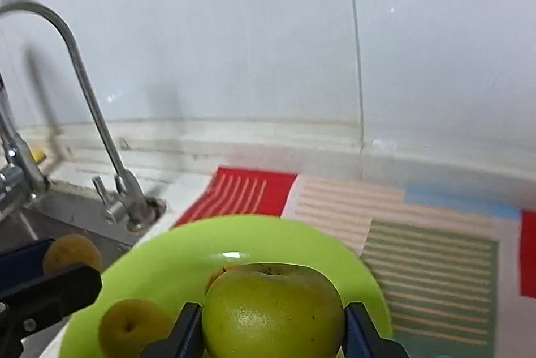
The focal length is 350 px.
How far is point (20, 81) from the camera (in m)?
0.48
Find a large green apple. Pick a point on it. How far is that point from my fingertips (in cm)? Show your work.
Where the fingertips would meet: pixel (276, 312), depth ≈ 12.9 cm
Large green apple: pixel (272, 321), depth ≈ 10.0 cm
Forward = object depth − fingertip depth = 10.0 − 12.9 = -2.9 cm
Right of the fingertips ≈ -0.1 cm
Down from the fingertips ≈ -0.5 cm
Straight-line distance = √(forward² + right² + down²) = √((-2.9)² + (-0.1)² + (-0.5)²) = 2.9 cm
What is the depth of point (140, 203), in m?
0.35
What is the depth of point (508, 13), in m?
0.18
